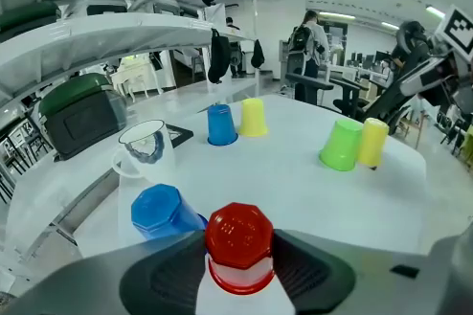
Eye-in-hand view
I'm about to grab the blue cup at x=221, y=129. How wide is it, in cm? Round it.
~5 cm
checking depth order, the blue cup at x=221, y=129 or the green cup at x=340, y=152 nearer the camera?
The green cup
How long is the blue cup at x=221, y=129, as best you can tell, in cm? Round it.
~9 cm
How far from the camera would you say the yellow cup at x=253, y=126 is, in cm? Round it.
~33 cm
